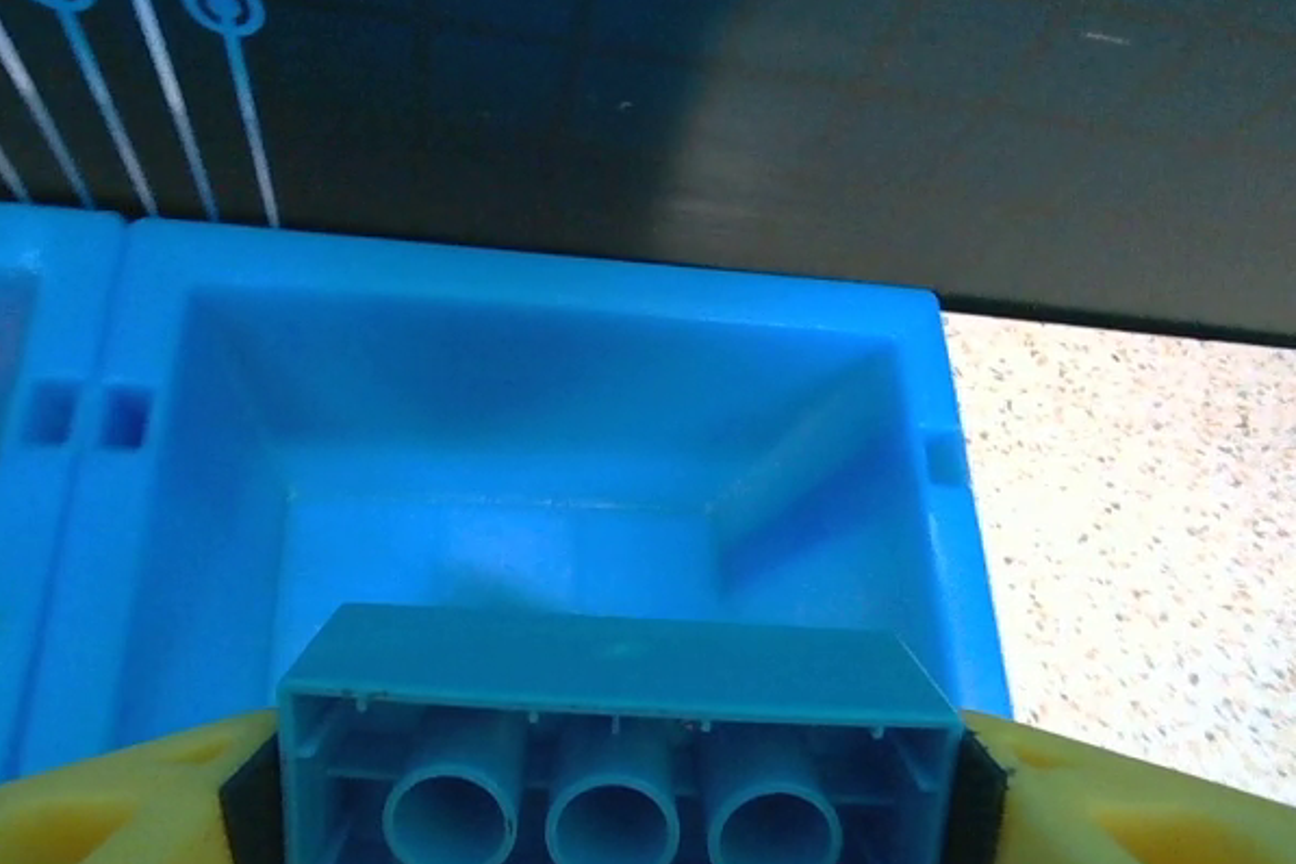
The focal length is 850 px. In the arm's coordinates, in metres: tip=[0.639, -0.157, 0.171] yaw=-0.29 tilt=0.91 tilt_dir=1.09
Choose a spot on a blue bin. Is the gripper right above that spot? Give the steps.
Blue bin: at (344, 422)
Going straight down, the gripper lands at: (612, 754)
Error right in the image ≈ -0.042 m
Error up in the image ≈ 0.075 m
Image right, in the arm's axes = (cos(yaw), sin(yaw)) = (cos(-0.29), sin(-0.29)) = (0.958, -0.286)
Image up, in the arm's axes = (-sin(yaw), cos(yaw)) = (0.286, 0.958)
Move = error right × image right + error up × image up = -0.042 × (0.958, -0.286) + 0.075 × (0.286, 0.958) = (-0.019, 0.084) m
Goal = tip + move = (0.639, -0.157) + (-0.019, 0.084) = (0.620, -0.073) m
Distance to move = √((-0.019)² + 0.084²) = 0.086 m
Lined up (within 0.02 m)? 0.086 ≥ 0.02, so no
